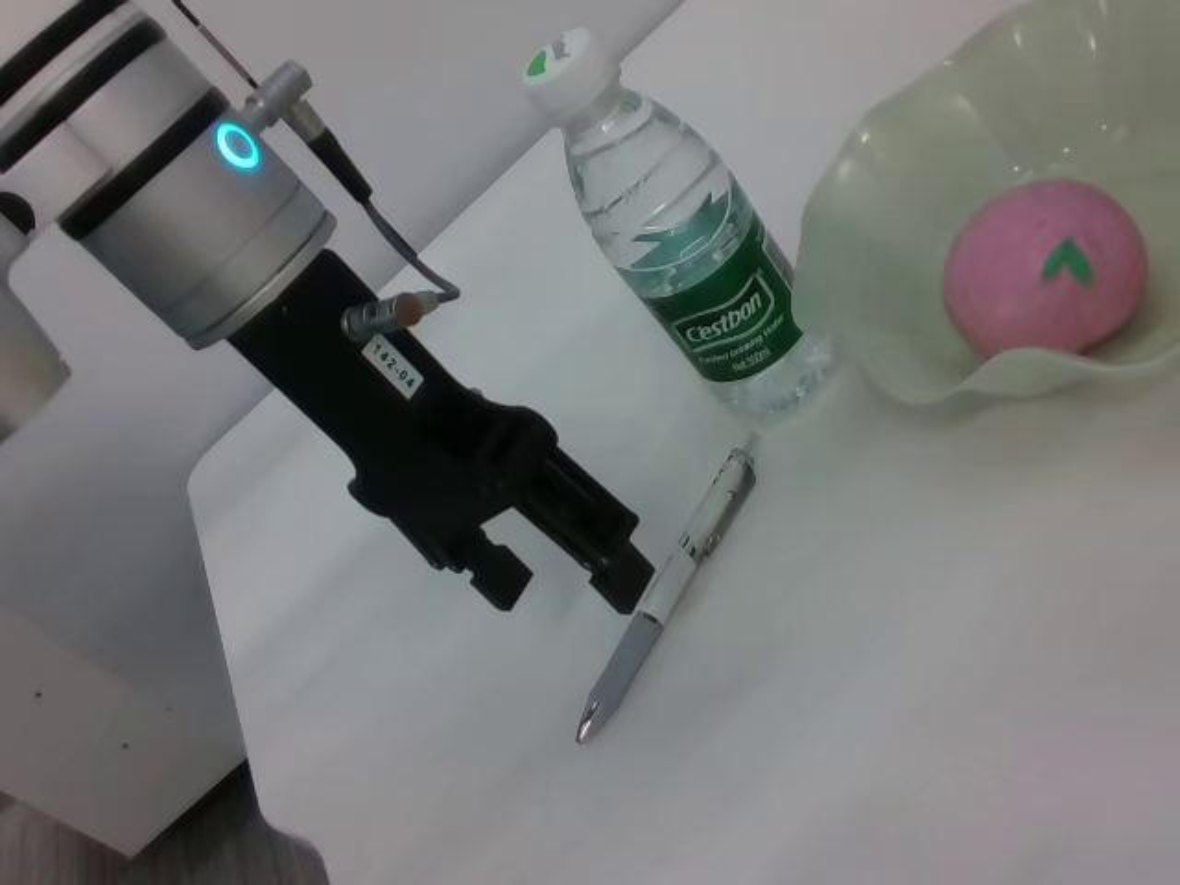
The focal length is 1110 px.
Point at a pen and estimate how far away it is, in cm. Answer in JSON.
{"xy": [668, 594], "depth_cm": 44.3}
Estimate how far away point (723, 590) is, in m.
0.44
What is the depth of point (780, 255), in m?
0.46
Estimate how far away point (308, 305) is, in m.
0.36
